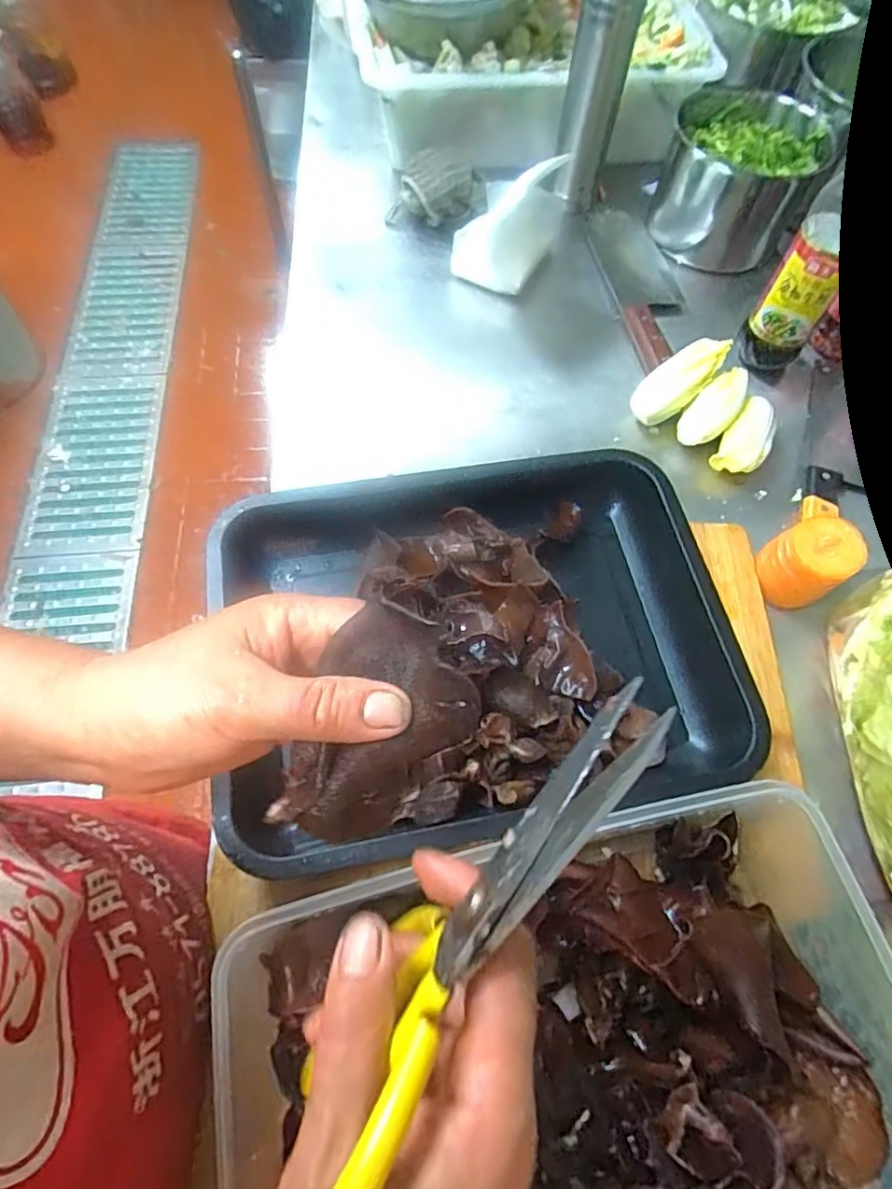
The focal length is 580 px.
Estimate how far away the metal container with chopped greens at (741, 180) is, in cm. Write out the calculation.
Edges: (766, 91), (713, 274)
Physical size ≈ 22.9 cm
Size in the image = √((766 - 713)² + (274 - 91)²) = 191 px
Distance from the camera = focal length × physical size / size in the image = 580 × 22.9 / 191 = 69.5 cm
